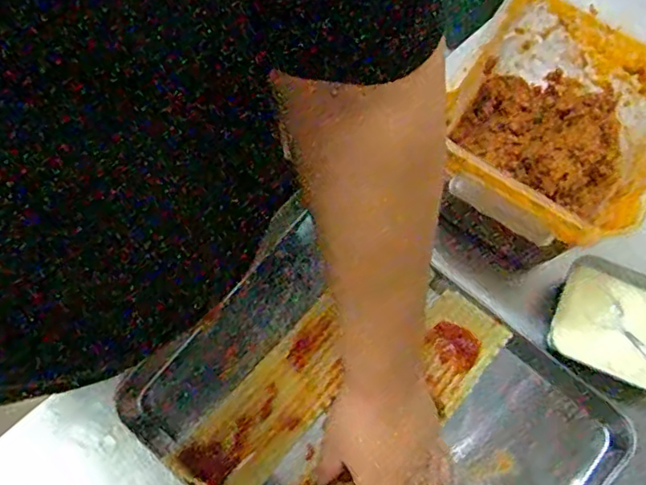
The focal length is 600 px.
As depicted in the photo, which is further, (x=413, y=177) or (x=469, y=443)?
(x=469, y=443)

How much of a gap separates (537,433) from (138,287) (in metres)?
0.39

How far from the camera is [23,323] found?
439 millimetres

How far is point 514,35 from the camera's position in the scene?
54.0 cm

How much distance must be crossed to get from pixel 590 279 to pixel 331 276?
0.872 ft

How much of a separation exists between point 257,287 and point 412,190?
0.497 ft

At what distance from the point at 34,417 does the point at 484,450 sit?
42.3 centimetres

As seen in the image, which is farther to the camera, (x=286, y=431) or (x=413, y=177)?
(x=286, y=431)

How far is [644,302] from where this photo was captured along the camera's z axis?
22.20 inches

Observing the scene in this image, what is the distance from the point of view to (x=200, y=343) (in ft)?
1.68

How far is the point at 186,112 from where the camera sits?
452 millimetres

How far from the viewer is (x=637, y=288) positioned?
1.857ft

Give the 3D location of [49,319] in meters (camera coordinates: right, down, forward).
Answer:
(-0.204, 0.058, 0.449)

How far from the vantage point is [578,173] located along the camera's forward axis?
1.703ft

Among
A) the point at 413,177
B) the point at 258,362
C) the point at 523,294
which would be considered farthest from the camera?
the point at 523,294

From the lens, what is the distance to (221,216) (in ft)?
1.59

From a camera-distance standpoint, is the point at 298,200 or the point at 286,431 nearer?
the point at 298,200

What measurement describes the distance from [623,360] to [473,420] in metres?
0.15

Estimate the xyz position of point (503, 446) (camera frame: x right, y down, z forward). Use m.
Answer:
(0.172, 0.195, 0.566)

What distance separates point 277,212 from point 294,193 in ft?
0.07

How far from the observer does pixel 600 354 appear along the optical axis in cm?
55.0

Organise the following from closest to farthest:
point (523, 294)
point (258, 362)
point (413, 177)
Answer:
point (413, 177), point (258, 362), point (523, 294)

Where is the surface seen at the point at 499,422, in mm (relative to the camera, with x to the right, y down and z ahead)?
(170, 174, 573)
